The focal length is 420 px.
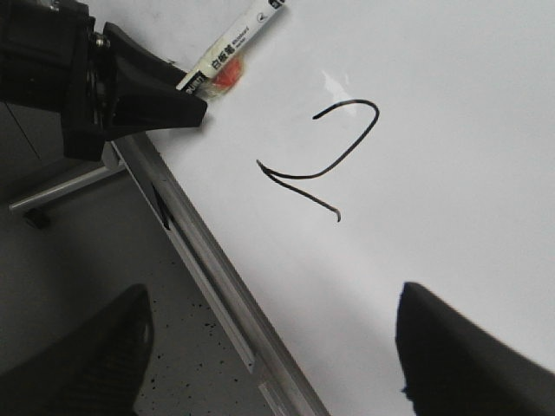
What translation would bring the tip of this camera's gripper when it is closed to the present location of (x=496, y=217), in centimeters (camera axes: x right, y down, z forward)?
(11.2, -2.2, 10.6)

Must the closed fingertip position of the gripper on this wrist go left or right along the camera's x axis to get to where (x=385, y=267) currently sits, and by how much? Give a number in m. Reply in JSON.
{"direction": "right", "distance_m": 0.061}

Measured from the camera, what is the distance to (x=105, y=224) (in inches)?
51.10

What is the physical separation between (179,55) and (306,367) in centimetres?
26.2

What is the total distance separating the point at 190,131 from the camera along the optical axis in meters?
0.345

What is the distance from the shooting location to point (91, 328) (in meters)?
0.087

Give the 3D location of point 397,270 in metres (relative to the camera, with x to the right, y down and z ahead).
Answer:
(0.068, 0.042, 0.248)

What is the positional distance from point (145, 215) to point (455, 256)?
1.205m

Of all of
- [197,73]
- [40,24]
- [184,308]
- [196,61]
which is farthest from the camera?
[184,308]

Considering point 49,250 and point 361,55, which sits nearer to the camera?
point 361,55

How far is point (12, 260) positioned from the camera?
3.989ft

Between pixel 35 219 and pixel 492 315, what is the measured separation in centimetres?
133.8

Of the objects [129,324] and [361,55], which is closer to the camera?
[129,324]

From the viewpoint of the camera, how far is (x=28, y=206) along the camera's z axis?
126.6cm

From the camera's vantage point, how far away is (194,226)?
33.2 centimetres

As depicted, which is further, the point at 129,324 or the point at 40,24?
the point at 40,24

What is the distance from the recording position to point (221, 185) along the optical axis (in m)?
0.323

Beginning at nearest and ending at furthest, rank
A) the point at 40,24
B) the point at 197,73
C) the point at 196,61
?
the point at 40,24
the point at 197,73
the point at 196,61

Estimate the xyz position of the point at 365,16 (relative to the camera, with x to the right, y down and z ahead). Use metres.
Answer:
(0.053, -0.115, 0.269)

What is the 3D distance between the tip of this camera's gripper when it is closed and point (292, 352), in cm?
18.0

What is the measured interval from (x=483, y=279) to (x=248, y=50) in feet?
0.724

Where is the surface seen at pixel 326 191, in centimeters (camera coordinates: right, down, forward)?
(3.0, -0.5, 27.6)

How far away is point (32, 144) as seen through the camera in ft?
3.797

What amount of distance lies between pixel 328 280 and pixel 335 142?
0.292 feet

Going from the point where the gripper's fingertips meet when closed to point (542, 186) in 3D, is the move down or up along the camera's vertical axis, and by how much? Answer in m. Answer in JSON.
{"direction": "up", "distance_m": 0.038}

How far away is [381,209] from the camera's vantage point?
10.08 inches

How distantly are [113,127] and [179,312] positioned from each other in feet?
3.215
